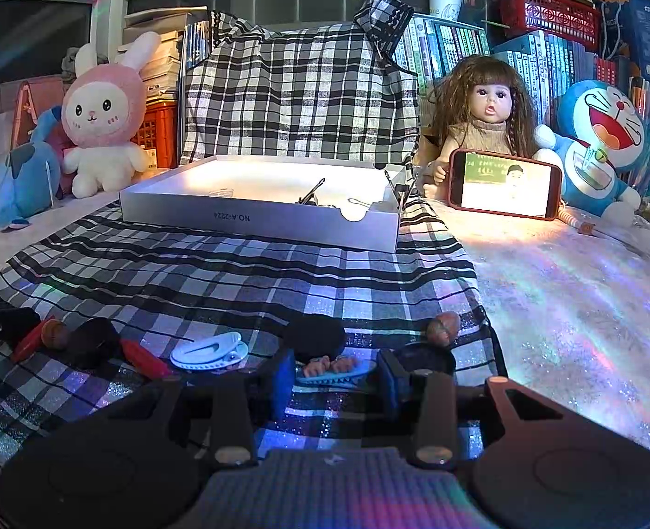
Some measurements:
| the doll at [486, 112] z-depth | 42.0 centimeters |
| camera proximity the white shallow box at [255, 214] vs point [297, 19] | the white shallow box at [255, 214] |
| depth reading for the light blue toothed clip at [331, 377] | 14.9 centimeters |
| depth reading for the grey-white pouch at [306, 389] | not in frame |
